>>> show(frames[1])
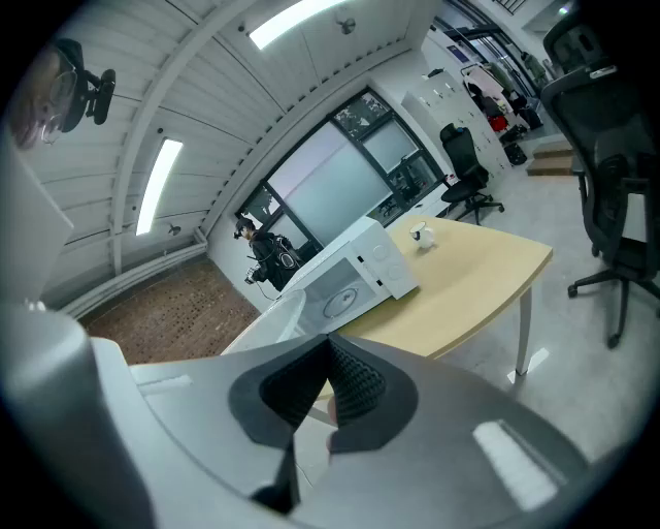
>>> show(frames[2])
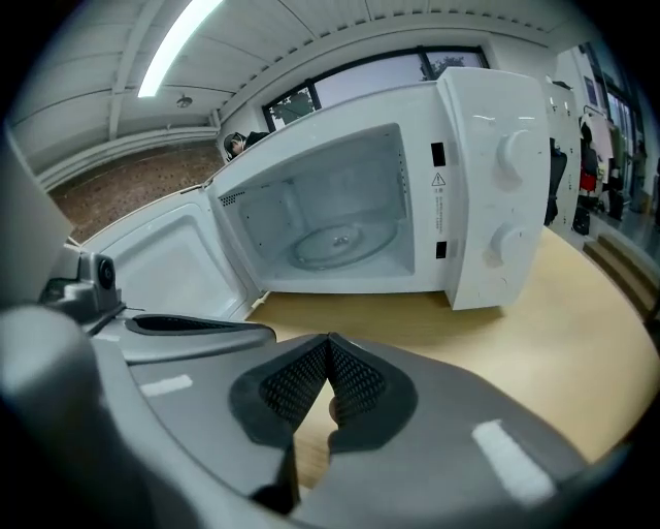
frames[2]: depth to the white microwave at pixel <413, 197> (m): 0.14
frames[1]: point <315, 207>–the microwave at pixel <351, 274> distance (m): 2.15
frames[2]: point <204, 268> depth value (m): 0.21
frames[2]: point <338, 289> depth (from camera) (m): 0.24
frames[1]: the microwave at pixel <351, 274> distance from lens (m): 0.76
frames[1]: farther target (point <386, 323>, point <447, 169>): point <447, 169>
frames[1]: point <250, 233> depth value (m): 1.53
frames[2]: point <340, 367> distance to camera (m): 0.09
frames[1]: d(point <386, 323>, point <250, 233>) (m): 1.58
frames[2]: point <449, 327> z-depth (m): 0.16
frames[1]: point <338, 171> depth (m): 2.39
